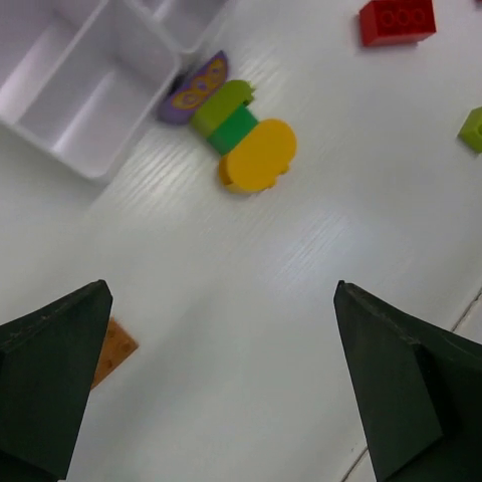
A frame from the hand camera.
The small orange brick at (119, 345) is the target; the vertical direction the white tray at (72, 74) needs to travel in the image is down.
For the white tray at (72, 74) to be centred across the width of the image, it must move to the right.
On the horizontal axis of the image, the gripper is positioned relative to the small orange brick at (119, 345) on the right.
